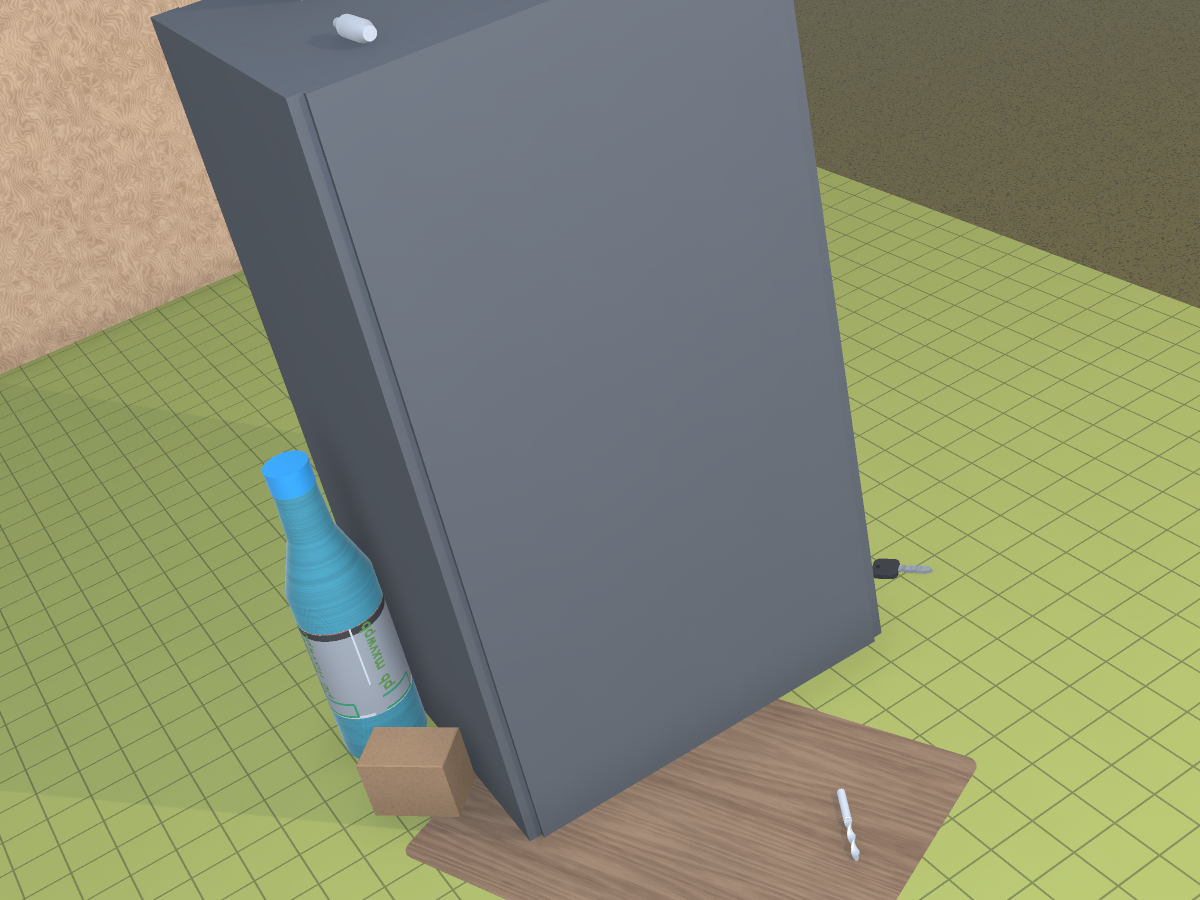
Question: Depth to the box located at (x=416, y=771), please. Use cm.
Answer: 100.0 centimetres

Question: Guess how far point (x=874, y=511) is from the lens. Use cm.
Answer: 120.0 centimetres

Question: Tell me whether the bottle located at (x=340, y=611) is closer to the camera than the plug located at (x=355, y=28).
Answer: no

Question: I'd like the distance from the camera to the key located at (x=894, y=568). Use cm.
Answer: 113.2 centimetres

